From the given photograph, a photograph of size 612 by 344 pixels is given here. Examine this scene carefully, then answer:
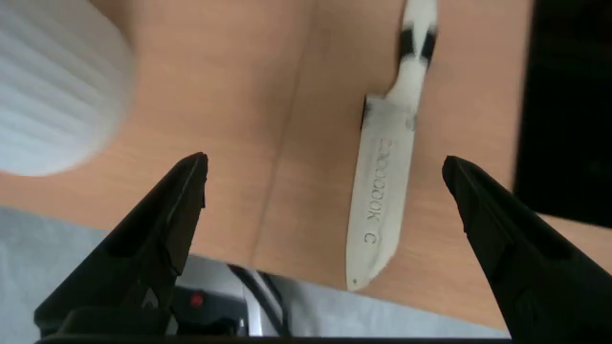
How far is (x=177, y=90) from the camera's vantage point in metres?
0.300

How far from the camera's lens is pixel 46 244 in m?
1.100

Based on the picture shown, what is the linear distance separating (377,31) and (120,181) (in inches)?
11.14

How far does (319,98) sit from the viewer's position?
0.296m

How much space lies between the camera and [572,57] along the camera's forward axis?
0.976 ft

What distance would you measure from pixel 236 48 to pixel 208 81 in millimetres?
44

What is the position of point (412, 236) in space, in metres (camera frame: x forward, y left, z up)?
(0.272, -0.094, -0.057)

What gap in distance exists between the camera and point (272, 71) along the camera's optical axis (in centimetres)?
30.3

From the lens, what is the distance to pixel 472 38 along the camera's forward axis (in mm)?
308

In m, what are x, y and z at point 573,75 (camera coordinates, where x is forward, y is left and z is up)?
(0.295, -0.255, 0.090)

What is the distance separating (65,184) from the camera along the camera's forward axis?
28.3 centimetres

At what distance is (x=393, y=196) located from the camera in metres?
0.266

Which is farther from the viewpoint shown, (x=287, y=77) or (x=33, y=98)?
(x=287, y=77)

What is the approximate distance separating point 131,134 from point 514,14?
39.3 cm

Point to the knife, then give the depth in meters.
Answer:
(388, 182), 0.267 meters

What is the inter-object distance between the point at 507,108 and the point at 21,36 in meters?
0.378
